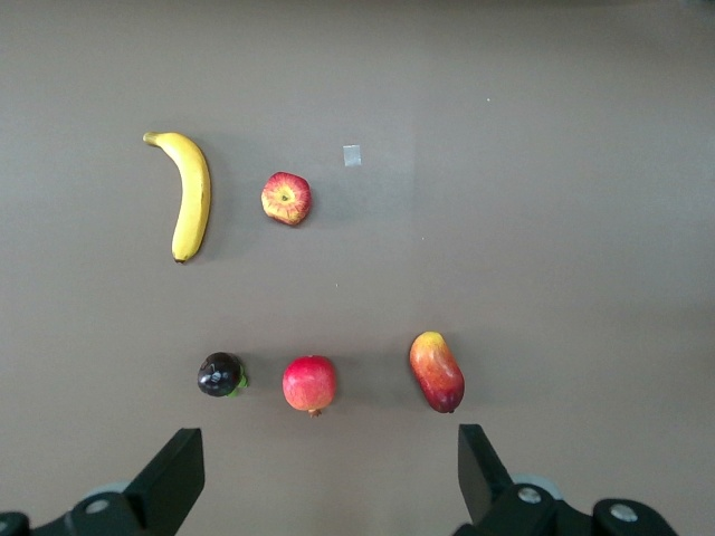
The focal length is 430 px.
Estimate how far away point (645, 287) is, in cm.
65.4
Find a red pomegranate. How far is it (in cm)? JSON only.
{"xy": [310, 383], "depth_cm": 59.8}
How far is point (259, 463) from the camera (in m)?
0.68
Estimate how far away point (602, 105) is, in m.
0.63
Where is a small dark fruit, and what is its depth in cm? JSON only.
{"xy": [221, 376], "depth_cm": 60.6}
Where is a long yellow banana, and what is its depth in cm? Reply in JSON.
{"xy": [192, 195], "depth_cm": 60.3}
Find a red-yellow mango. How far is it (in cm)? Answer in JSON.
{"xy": [436, 372], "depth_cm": 60.6}
